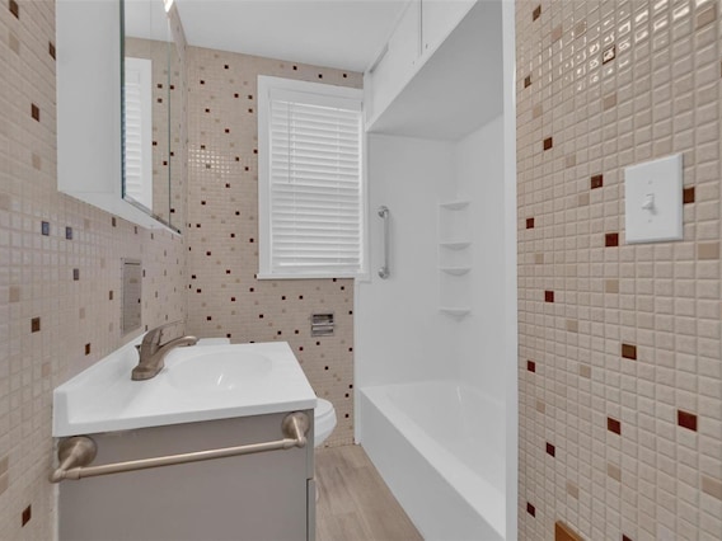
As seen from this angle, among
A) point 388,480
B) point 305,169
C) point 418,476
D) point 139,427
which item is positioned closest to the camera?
point 139,427

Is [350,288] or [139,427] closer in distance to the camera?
[139,427]

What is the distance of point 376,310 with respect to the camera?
2.42m

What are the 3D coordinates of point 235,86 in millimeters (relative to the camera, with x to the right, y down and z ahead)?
(-773, -1127, 2235)

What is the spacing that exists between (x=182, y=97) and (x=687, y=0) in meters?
2.09

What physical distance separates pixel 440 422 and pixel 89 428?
6.82 ft

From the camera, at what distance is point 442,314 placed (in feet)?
8.50

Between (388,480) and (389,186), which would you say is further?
(389,186)

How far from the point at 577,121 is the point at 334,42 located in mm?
1828

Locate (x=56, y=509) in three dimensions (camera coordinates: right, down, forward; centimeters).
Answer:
(-61, 48, 71)

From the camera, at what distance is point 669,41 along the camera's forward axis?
2.00 ft

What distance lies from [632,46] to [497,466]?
76.7 inches

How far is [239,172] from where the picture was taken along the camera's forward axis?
2235mm

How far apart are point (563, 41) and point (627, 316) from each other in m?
0.58

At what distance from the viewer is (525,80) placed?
0.91m

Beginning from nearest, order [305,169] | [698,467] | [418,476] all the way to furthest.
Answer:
[698,467] < [418,476] < [305,169]

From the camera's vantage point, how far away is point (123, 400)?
2.68 ft

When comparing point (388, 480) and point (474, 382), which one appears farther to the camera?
point (474, 382)

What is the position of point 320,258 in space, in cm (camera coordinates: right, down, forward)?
(-27, -8, 241)

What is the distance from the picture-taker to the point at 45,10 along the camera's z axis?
699mm

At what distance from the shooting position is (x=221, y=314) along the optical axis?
86.1 inches

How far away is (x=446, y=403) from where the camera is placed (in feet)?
8.12

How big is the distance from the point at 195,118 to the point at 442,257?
179 cm
